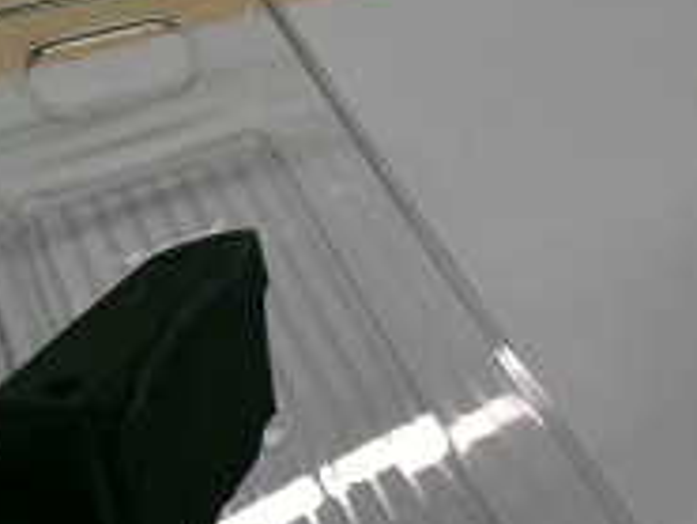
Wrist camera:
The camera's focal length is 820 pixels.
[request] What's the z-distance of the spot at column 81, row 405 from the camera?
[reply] 7.2 centimeters
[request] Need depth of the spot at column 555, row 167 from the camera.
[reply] 31.9 centimeters
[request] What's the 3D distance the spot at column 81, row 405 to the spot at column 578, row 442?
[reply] 20.4 centimeters
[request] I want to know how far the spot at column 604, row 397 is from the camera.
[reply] 25.6 centimeters
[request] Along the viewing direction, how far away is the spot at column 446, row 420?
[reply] 25.5 centimeters
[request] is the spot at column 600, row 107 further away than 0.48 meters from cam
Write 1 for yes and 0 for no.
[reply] 0
